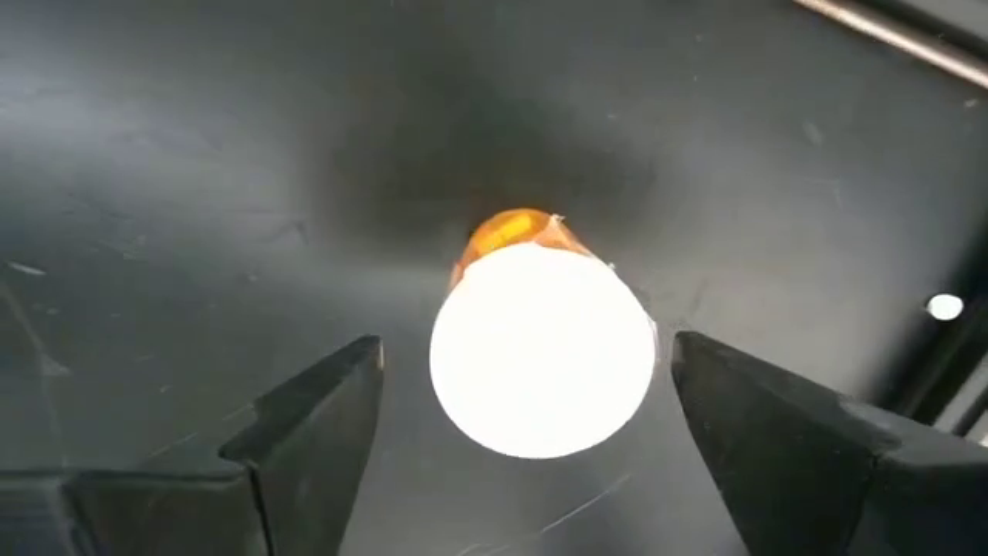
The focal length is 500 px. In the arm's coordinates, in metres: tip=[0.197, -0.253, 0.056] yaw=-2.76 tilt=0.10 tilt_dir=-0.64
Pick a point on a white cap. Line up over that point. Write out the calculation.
White cap: pixel (544, 354)
Going straight down, the gripper lands at: (540, 357)
Error right in the image ≈ 0.001 m
Error up in the image ≈ 0.004 m
Image right, in the arm's axes = (cos(yaw), sin(yaw)) = (cos(-2.76), sin(-2.76)) = (-0.928, -0.372)
Image up, in the arm's axes = (-sin(yaw), cos(yaw)) = (0.372, -0.928)
Move = error right · image right + error up · image up = 0.001 · (-0.928, -0.372) + 0.004 · (0.372, -0.928) = (0.001, -0.004) m
New position = tip + move = (0.197, -0.253) + (0.001, -0.004) = (0.198, -0.257) m
Distance to move = √(0.001² + (-0.004)²) = 0.004 m
Lined up before the move (within 0.02 m)? 0.004 < 0.02, so yes
